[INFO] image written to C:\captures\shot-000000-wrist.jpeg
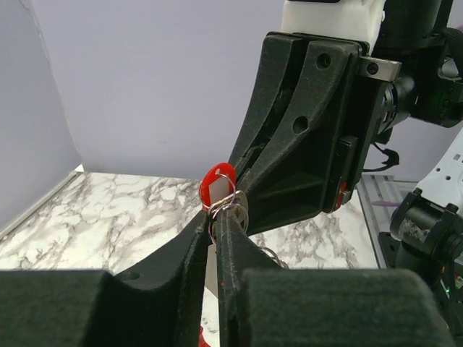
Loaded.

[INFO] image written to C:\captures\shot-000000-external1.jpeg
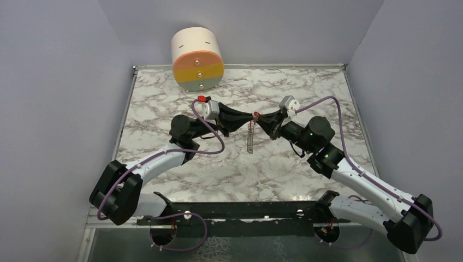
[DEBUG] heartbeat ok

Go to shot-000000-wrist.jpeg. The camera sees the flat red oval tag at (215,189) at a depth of 15.9 cm.
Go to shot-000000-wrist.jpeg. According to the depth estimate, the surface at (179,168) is 85.3 cm from the camera.
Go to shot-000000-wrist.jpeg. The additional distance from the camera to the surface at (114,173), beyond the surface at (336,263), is 36.4 cm.
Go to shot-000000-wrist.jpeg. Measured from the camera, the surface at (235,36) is 66.2 cm away.
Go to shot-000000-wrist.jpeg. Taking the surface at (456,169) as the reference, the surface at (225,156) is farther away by 39.8 cm.
